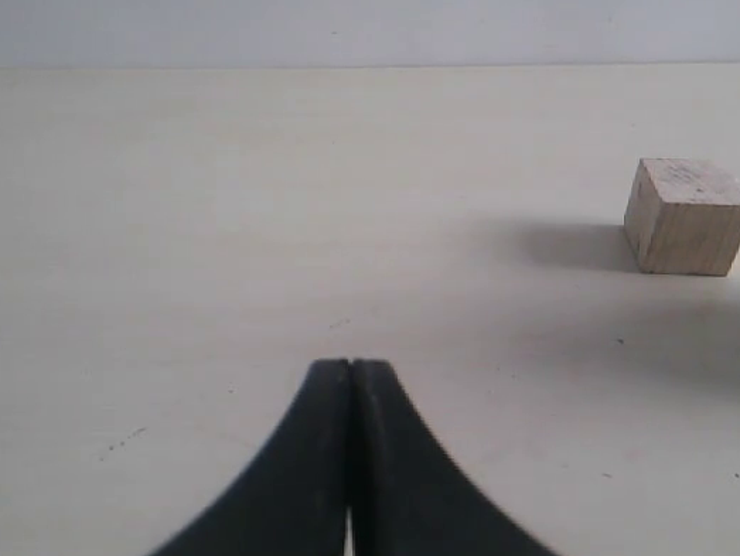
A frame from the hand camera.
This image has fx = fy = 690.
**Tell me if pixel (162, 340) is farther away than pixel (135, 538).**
yes

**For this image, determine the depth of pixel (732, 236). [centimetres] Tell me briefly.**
It's about 39.8 cm away.

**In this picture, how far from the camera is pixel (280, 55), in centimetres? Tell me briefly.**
It's about 64.3 cm away.

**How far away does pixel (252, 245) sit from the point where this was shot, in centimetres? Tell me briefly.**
It's roughly 43.8 cm from the lens.

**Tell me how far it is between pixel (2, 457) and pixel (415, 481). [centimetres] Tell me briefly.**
Somewhere around 29.6 cm.

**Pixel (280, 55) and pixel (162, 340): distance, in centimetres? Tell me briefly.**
My estimate is 36.3 cm.

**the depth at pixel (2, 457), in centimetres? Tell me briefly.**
Roughly 31.7 cm from the viewpoint.

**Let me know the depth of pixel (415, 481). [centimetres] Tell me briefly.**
8.1 cm.

